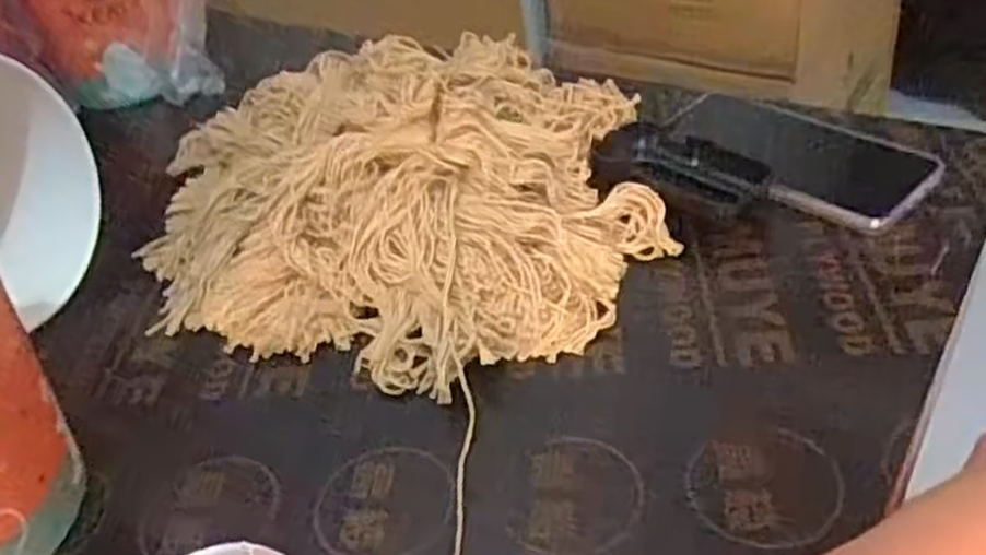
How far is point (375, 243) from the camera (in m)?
0.502
